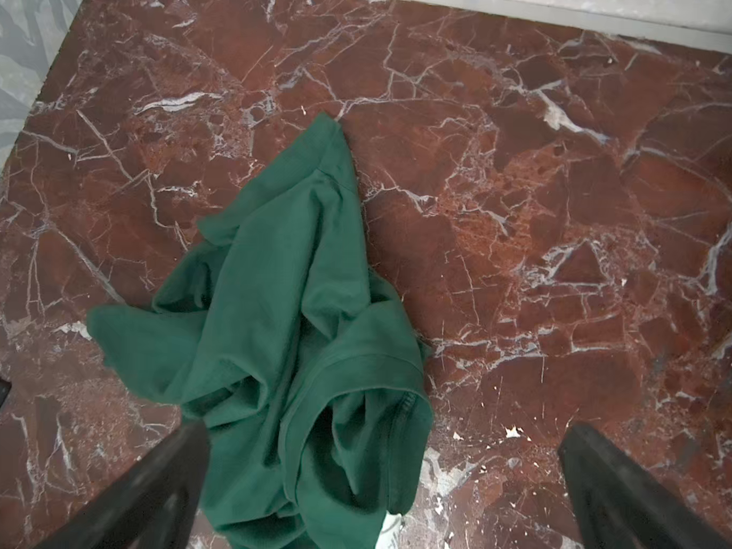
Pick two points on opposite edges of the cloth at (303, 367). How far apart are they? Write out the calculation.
Real size ≈ 32.6 cm
Opposite edges: (205, 218), (399, 513)
Size in pixels = √((399 − 205)² + (513 − 218)²) = 353 px
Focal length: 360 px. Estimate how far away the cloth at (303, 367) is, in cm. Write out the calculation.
Distance = focal length × real size / size in pixels = 360 × 32.6 / 353 = 33.2 cm
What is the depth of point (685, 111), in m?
0.35
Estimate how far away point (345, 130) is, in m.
0.41
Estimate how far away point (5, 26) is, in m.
0.51
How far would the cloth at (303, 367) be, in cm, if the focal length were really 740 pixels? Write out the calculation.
Distance = focal length × real size / size in pixels = 740 × 32.6 / 353 = 68.3 cm
